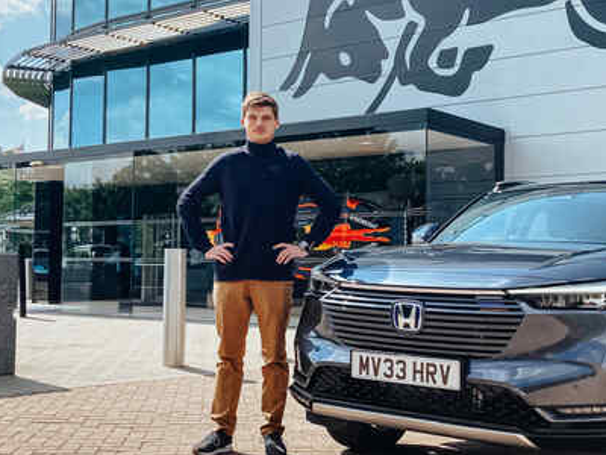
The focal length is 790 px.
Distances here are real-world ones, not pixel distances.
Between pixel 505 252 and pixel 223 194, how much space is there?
5.43 ft

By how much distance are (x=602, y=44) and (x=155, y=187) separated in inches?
372

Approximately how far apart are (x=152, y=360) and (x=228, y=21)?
11.9m

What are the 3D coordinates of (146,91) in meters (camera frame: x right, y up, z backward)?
(-3.97, 3.45, -20.84)

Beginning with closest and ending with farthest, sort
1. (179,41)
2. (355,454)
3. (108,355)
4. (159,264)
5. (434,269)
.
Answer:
(434,269) < (355,454) < (108,355) < (159,264) < (179,41)

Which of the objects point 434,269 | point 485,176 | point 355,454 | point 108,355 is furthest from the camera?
point 485,176

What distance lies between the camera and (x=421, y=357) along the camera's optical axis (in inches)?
144

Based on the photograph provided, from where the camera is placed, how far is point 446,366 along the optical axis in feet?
11.7

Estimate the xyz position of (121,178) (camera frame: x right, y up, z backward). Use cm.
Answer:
(-383, 104, -1735)

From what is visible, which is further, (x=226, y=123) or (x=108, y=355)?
(x=226, y=123)

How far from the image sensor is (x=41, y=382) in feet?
23.0

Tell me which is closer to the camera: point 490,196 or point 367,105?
point 490,196

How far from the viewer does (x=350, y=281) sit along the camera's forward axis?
407 centimetres

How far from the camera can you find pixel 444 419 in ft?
11.7

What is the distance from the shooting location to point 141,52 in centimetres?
2121

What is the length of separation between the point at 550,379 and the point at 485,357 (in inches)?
12.1

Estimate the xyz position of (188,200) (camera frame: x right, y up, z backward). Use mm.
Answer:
(-662, 153, -4716)

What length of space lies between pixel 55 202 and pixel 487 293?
15.9 meters

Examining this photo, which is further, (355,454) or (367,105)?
(367,105)

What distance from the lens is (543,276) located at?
11.6 feet

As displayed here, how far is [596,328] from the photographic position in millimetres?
3386

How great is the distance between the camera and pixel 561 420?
3321 millimetres

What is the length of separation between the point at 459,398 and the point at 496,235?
1.48 meters
